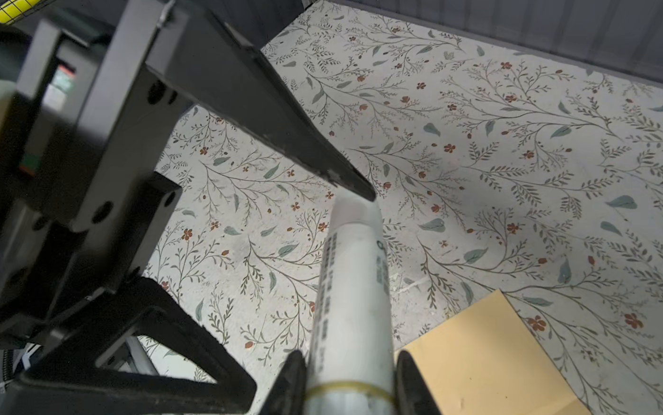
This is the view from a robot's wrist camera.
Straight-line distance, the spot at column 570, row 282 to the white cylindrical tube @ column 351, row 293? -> 0.363 metres
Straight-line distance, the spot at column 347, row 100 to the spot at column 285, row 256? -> 0.293 metres
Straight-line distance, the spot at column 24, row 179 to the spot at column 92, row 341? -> 0.065 metres
